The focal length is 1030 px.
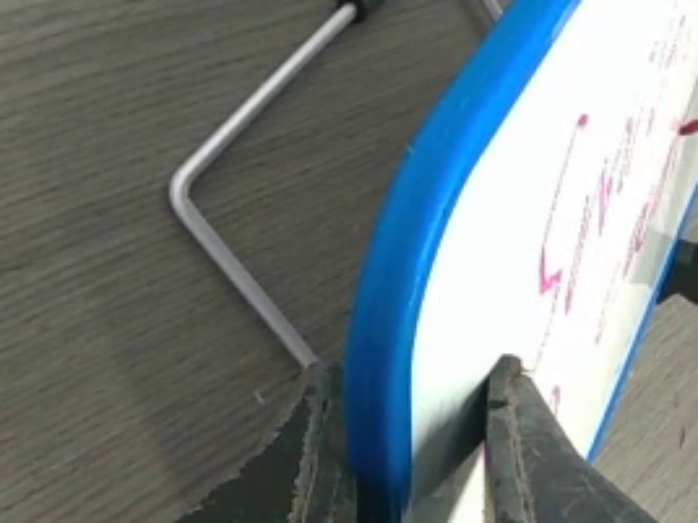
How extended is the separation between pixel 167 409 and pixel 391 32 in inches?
5.63

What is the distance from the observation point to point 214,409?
0.846ft

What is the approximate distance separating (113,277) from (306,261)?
0.06 m

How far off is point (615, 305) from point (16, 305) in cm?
14.5

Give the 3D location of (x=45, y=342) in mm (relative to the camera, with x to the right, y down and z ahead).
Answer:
(-66, 18, 231)

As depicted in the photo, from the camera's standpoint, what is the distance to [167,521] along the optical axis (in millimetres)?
244

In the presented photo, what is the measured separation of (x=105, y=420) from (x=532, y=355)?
112mm

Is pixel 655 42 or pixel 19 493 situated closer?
pixel 655 42

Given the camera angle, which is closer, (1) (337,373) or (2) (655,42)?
(1) (337,373)

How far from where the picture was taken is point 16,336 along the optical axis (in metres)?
0.23

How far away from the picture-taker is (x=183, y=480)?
24.8 cm

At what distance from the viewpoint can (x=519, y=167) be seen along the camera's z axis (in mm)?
121

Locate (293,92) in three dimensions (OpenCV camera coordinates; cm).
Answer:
(-1.5, -4.8, 29.2)

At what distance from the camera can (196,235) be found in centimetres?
26.0

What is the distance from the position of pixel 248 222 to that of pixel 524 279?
141 millimetres

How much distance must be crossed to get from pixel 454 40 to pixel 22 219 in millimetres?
168

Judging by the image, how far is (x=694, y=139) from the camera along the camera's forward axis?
0.973ft

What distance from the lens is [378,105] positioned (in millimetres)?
314

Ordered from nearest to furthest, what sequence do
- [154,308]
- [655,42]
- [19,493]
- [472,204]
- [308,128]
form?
[472,204] < [655,42] < [19,493] < [154,308] < [308,128]

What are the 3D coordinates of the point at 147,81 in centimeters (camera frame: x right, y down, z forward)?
(-5.0, -4.5, 26.0)

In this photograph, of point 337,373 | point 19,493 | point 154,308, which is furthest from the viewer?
point 154,308

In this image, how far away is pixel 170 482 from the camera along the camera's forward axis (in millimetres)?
246
